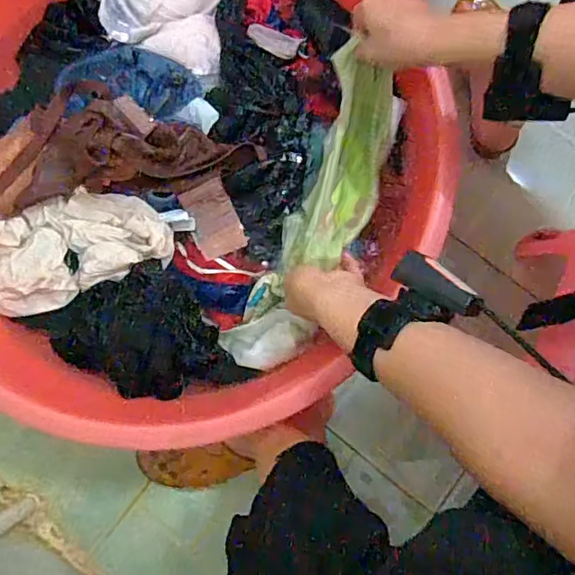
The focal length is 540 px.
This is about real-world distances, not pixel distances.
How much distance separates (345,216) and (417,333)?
0.201 metres

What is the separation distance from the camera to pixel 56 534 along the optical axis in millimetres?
686

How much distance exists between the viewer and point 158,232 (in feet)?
1.917

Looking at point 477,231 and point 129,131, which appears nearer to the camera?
point 129,131

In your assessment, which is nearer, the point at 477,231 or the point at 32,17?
the point at 32,17

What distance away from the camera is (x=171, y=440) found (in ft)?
1.646

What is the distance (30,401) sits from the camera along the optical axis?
1.680 ft

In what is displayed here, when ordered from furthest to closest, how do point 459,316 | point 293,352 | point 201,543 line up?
point 201,543 > point 293,352 > point 459,316

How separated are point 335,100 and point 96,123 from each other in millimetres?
259

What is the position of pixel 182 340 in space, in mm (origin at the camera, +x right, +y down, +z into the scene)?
(-110, 53, 587)

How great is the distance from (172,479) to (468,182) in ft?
1.739

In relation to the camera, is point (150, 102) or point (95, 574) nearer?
point (150, 102)

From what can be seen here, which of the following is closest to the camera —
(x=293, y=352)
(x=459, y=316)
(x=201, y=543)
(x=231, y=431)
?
(x=459, y=316)

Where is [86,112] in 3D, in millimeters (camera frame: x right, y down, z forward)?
(-213, -189, 565)

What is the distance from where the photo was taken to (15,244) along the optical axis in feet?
1.942

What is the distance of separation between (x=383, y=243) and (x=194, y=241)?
0.208m

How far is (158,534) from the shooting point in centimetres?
68.1

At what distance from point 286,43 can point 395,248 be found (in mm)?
262

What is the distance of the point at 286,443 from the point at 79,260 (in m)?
0.293

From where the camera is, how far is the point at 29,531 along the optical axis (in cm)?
68.6

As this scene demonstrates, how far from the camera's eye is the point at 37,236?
1.908ft

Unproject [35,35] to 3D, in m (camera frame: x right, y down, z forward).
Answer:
(-0.295, -0.296, 0.614)

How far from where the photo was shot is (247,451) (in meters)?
0.615
